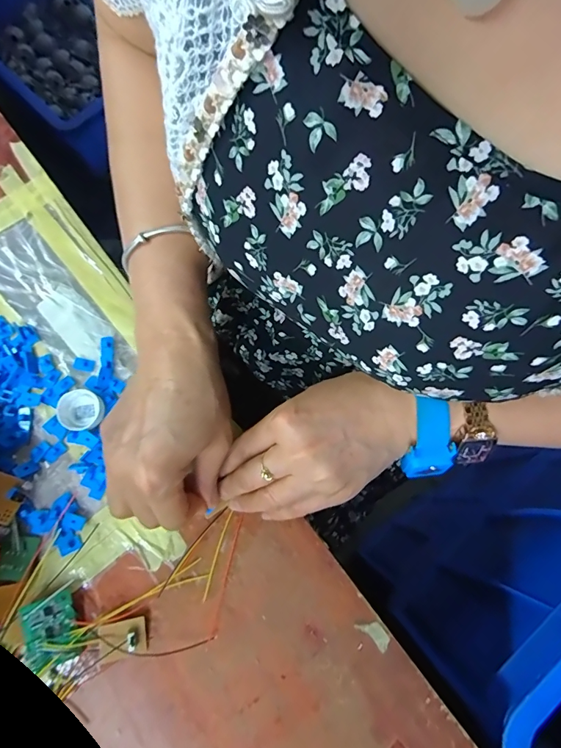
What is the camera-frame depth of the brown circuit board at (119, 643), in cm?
28.5
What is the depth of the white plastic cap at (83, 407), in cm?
31.9
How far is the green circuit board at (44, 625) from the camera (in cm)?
28.1
